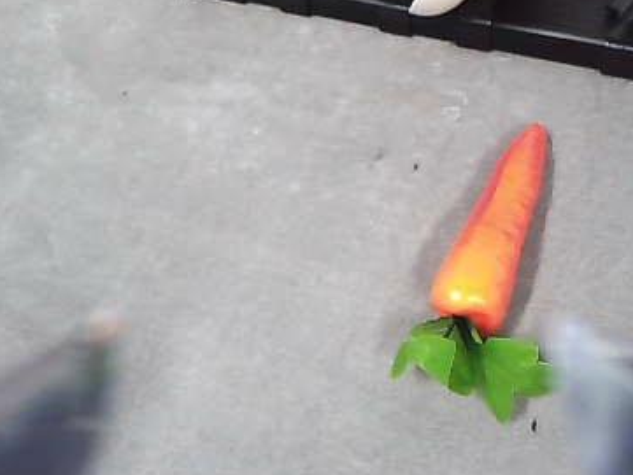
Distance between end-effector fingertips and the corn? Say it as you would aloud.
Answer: Not in frame.
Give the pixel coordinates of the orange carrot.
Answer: (x=493, y=233)
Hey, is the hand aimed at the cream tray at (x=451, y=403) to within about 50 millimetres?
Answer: Not visible.
